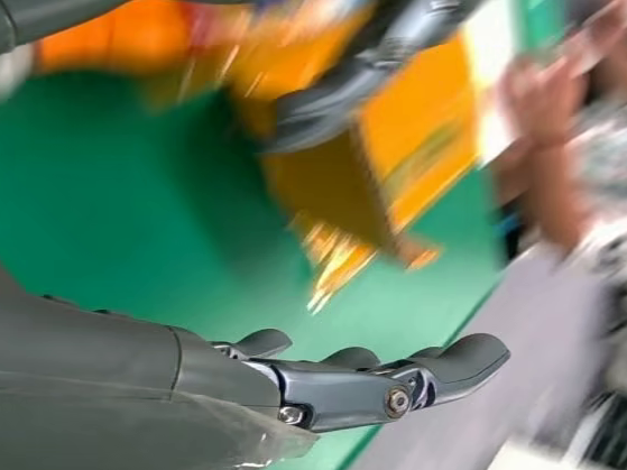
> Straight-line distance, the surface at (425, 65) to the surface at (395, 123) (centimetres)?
5.8 centimetres.
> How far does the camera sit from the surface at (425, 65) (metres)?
0.411 metres.
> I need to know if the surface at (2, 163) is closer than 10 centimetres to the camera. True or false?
False.
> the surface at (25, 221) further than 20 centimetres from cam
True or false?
True.
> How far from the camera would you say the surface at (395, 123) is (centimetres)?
40.2 centimetres.
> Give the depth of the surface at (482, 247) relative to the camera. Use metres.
0.552 metres.
